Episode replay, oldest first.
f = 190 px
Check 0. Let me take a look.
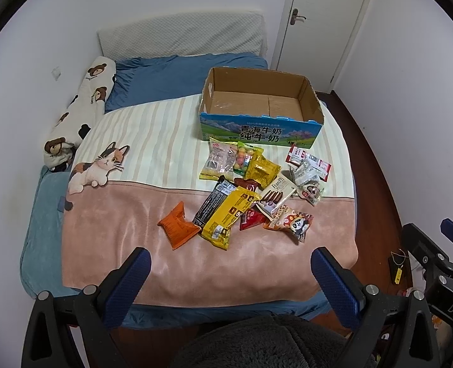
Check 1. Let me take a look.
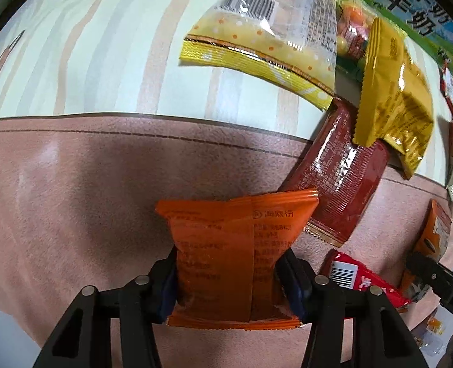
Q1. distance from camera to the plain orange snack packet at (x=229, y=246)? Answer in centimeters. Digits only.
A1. 7.9

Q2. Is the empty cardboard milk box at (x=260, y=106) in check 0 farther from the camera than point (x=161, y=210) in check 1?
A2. Yes.

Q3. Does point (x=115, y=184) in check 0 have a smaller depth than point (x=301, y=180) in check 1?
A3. No.

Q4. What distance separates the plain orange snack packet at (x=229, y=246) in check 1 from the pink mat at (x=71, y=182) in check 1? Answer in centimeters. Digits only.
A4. 11.5

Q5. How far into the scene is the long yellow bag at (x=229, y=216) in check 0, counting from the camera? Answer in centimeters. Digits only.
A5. 45.1

